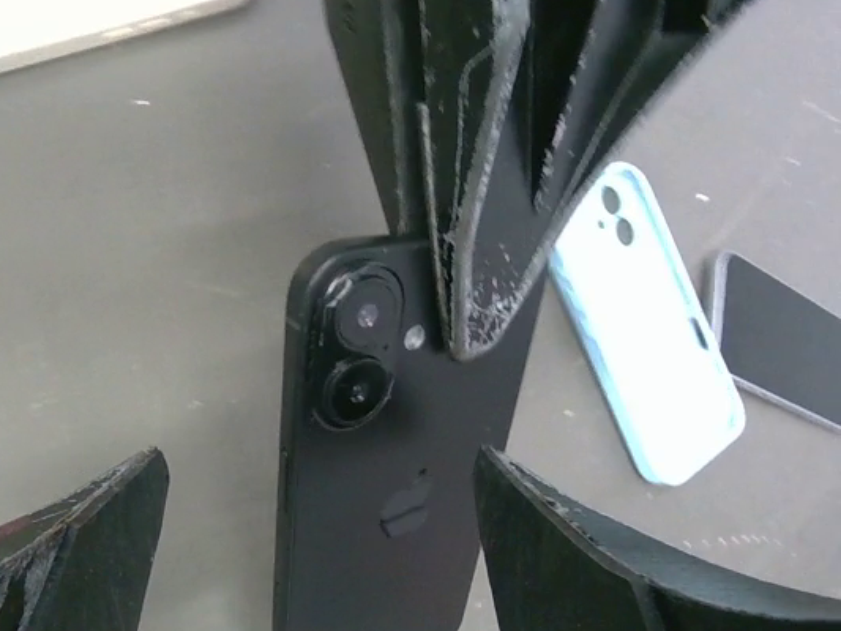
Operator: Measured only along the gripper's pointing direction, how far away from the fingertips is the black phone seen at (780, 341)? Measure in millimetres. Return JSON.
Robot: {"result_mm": 161}
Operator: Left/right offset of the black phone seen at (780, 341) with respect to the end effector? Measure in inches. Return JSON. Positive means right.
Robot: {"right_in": 10.2}
